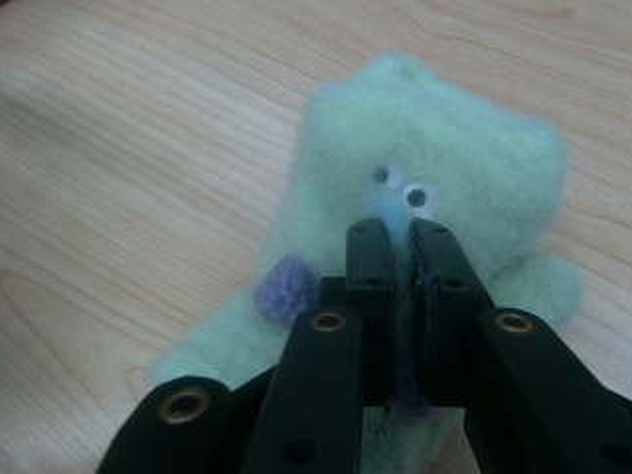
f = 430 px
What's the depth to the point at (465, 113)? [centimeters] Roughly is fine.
It's 9 cm away.

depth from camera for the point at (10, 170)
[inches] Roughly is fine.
Estimated at 7 in.

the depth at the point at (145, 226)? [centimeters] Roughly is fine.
15 cm or so.

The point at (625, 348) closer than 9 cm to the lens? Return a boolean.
False

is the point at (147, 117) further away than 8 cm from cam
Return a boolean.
True

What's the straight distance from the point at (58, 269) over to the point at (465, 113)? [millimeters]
That's roughly 135 mm.

